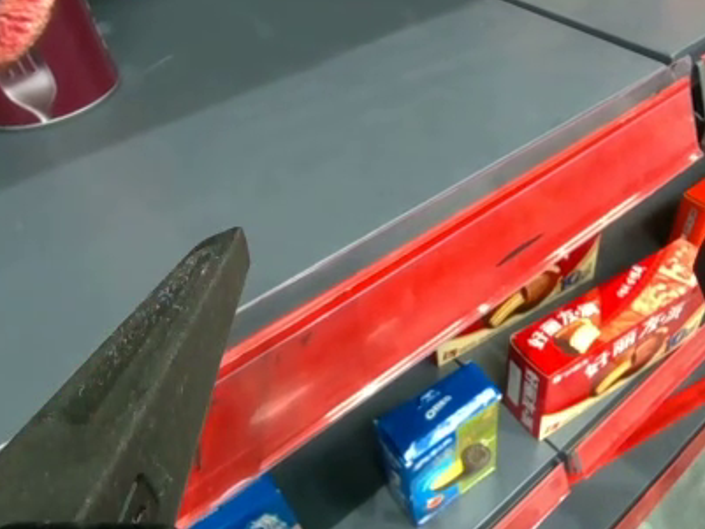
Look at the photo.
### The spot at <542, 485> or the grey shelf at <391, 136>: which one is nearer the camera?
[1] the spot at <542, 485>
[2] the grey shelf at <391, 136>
2

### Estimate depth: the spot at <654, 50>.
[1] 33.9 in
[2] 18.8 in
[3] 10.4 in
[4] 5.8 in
3

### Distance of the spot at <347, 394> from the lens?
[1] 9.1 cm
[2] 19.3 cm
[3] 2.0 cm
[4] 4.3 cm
2

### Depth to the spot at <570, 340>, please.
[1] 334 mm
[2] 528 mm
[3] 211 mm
2

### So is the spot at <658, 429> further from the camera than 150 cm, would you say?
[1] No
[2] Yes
1

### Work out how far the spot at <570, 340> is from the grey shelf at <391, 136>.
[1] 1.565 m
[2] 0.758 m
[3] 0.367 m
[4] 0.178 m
3

